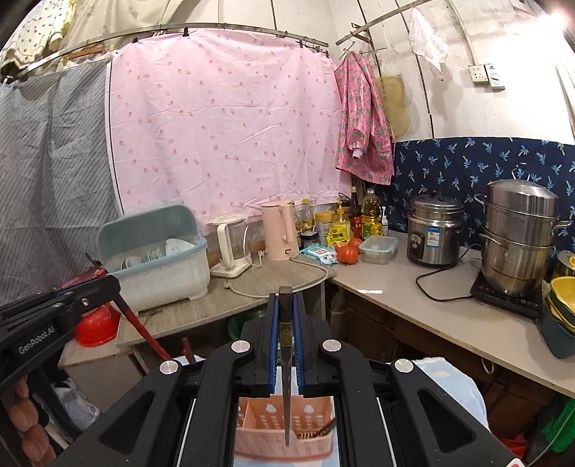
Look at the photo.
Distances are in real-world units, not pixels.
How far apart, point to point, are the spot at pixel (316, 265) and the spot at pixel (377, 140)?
about 71.6 cm
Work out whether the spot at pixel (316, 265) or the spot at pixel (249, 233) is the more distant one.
the spot at pixel (249, 233)
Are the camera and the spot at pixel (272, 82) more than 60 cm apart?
yes
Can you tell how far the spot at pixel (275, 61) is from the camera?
about 95.0 cm
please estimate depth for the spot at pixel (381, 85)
about 109.8 cm
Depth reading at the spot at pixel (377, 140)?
about 106.3 cm
